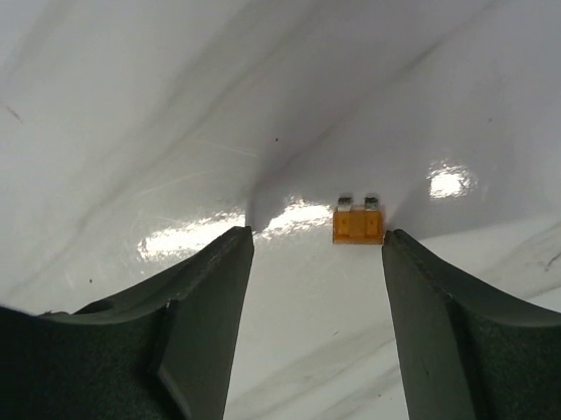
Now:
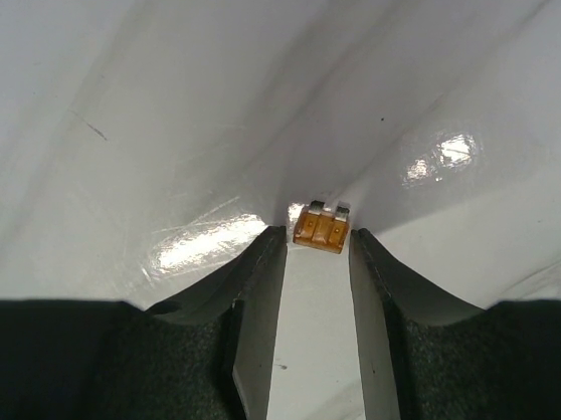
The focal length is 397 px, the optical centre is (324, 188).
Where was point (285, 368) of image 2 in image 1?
hidden
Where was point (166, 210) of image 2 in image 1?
[78, 195]
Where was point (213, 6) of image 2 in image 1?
[124, 15]
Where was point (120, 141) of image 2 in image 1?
[37, 125]
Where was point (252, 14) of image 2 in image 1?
[159, 27]
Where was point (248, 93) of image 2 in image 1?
[155, 98]
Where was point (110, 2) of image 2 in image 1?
out of view
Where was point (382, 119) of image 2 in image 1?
[278, 139]
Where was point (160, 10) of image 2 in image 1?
[76, 12]
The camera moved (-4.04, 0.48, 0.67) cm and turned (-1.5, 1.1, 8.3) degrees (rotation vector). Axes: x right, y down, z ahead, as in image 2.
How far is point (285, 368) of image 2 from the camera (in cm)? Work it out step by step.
In image 1: hidden, so can't triangulate
Depth by eye: about 19.2 cm
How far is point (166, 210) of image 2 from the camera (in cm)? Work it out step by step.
In image 1: (78, 195)
Lens distortion: small
Corrected for the turn = (78, 195) rotated by (1.5, -1.1, -8.3) degrees = (71, 221)
Shift in x = 71 - 166 = -95 px
Pixels from centre = 71 - 324 = -253 px
Depth = (focal length * move right - pixels from centre * move ahead) / shift = (397 * (-4.04) - (-253) * 0.67) / (-95) = (-1603.88 - (-169.51)) / (-95) = -1434.37 / (-95) = 15.1 cm
